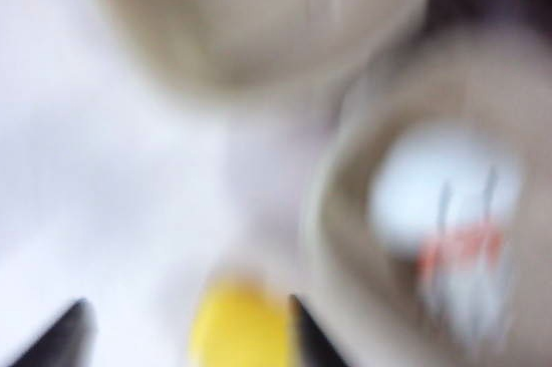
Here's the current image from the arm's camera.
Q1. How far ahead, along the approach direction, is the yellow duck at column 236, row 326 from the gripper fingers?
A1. 52 millimeters

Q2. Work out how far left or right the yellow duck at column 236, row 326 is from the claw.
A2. 8 millimeters right

